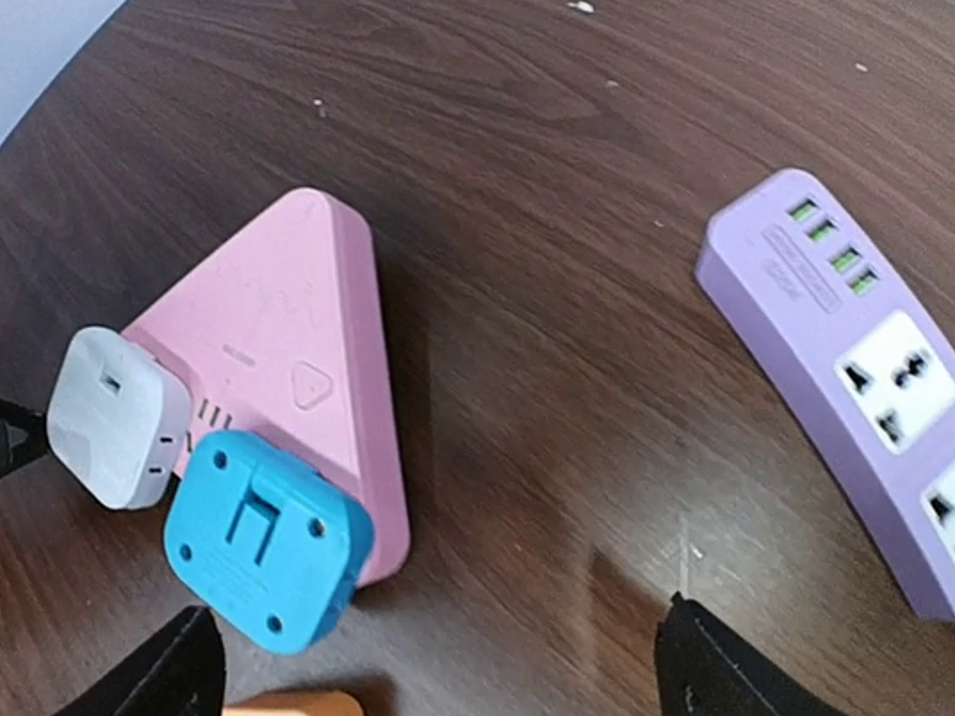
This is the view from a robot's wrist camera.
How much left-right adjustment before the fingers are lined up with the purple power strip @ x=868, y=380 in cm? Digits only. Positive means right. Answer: 13.0
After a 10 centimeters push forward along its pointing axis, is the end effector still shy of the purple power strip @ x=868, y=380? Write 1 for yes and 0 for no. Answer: 0
